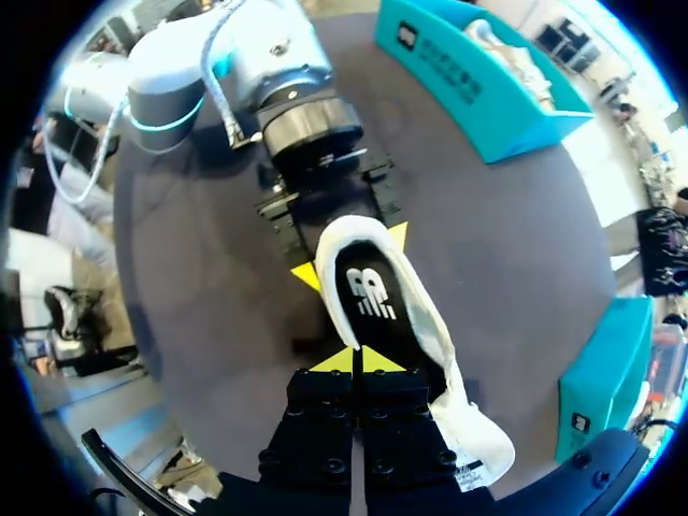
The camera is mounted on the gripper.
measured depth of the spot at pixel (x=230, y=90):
0.274 m.
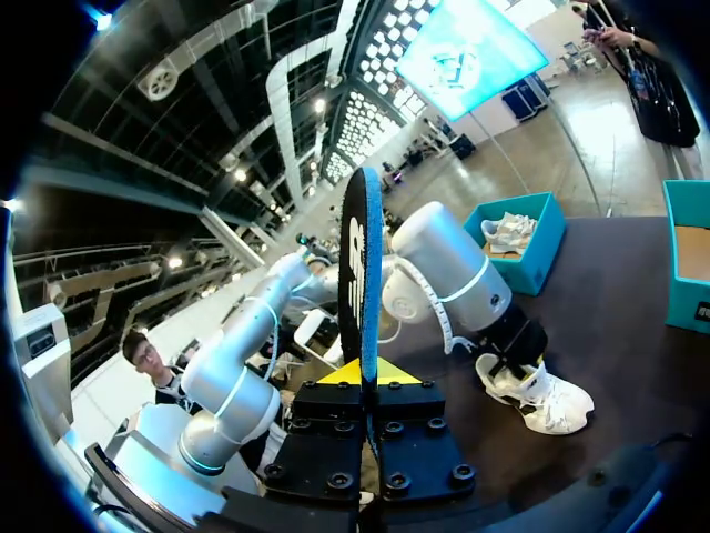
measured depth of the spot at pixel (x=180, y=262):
5.106 m.
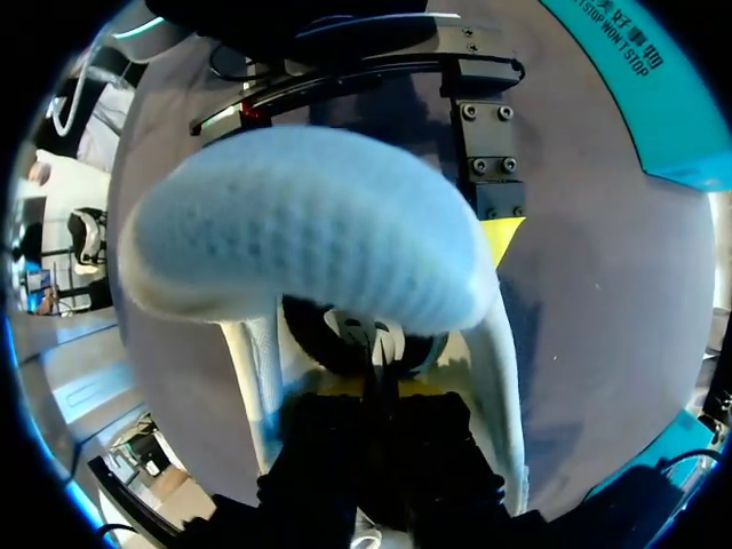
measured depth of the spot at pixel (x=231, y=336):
0.074 m.
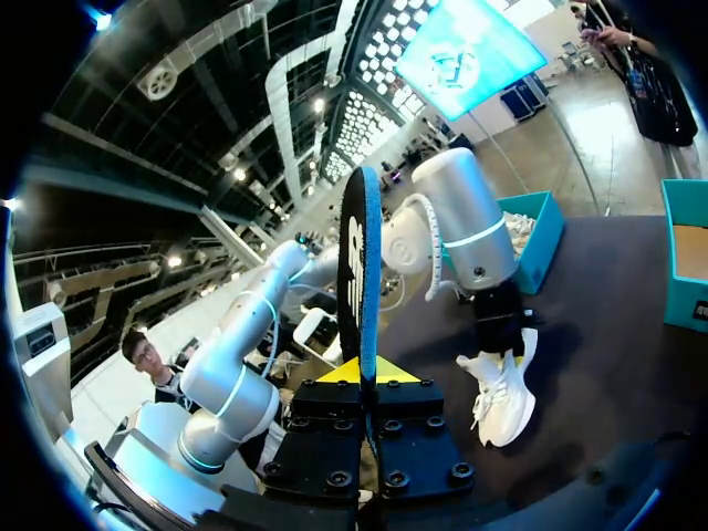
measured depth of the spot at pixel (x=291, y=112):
4.979 m.
